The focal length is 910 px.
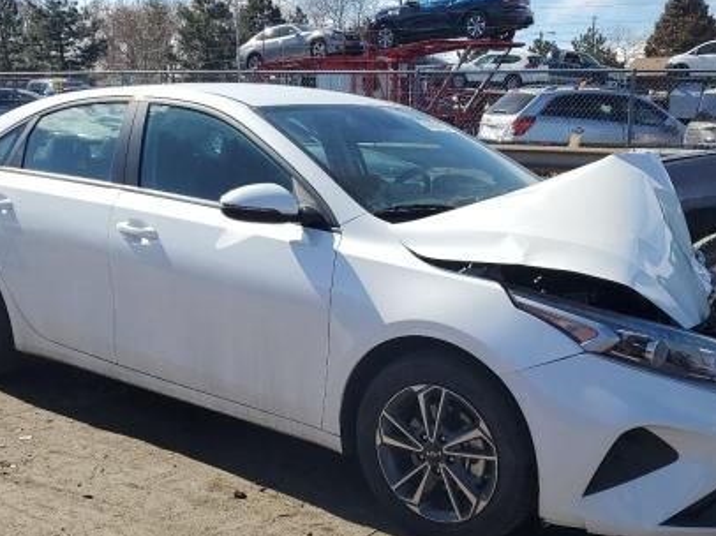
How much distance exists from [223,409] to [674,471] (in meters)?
1.93

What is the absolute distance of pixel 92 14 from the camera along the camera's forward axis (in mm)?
57514

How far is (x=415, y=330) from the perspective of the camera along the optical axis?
3220 mm

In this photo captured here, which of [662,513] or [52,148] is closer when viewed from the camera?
[662,513]

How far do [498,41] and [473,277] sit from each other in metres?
18.6

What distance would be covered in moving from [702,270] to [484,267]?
101 cm

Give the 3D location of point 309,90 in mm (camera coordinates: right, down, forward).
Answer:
(-238, -873, 4575)

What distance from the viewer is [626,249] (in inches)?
124

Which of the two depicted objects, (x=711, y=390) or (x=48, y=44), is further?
(x=48, y=44)

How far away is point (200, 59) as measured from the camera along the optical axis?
57.7 metres

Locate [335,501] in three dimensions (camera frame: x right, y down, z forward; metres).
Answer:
(-0.09, 0.96, 3.70)

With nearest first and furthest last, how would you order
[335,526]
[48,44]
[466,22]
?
1. [335,526]
2. [466,22]
3. [48,44]

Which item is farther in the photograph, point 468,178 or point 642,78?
point 642,78

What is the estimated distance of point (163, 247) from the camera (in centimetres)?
402

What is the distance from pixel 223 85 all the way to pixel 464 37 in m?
19.1

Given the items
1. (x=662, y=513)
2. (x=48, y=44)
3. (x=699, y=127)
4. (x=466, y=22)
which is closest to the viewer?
(x=662, y=513)

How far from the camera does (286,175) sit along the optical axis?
3.78m

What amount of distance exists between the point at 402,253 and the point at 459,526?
1015mm

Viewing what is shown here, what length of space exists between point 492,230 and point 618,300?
1.66 feet

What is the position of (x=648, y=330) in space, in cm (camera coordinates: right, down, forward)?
(95, 20, 295)

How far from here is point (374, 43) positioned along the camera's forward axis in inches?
972

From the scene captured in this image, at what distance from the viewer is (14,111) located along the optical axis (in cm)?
519

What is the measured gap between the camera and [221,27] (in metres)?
57.4
